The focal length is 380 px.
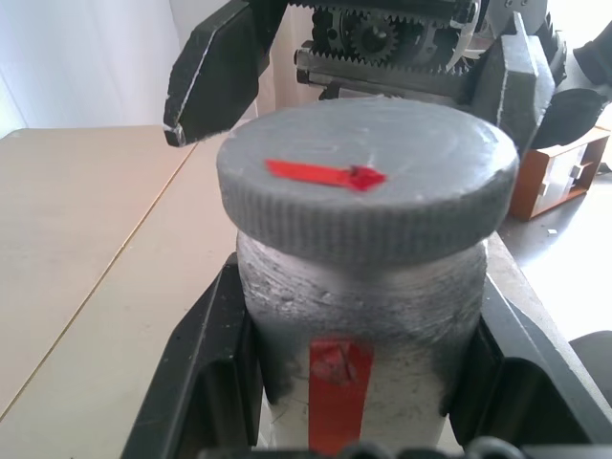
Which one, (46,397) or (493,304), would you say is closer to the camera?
(493,304)

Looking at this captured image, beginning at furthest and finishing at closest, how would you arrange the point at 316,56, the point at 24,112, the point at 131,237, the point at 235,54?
the point at 24,112, the point at 131,237, the point at 316,56, the point at 235,54

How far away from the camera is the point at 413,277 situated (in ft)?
0.178

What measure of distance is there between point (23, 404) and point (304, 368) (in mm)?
284

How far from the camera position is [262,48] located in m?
0.121

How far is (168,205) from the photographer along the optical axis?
18.13 inches

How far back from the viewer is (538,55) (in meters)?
0.088

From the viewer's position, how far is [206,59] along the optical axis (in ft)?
0.298

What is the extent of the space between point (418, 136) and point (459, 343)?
35 millimetres

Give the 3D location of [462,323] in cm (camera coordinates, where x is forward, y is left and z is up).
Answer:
(6.1, -2.5, -1.5)

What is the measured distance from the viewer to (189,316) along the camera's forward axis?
0.067 metres

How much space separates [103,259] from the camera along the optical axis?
37.9 centimetres

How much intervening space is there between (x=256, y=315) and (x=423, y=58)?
98 mm

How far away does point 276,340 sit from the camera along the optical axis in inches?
2.52

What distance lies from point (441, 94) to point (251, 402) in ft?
0.342

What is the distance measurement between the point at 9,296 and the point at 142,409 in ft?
1.242

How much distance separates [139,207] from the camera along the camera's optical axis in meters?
0.462

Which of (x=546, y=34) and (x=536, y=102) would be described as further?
(x=546, y=34)

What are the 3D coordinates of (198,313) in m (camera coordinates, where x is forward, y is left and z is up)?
(0.068, 0.019, -0.015)

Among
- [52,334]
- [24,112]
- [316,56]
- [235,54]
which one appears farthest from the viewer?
[24,112]

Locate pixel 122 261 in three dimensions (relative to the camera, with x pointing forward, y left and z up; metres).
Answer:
(0.375, 0.183, -0.030)

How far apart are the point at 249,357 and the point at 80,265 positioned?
14.84 inches

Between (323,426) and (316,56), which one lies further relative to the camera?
(316,56)
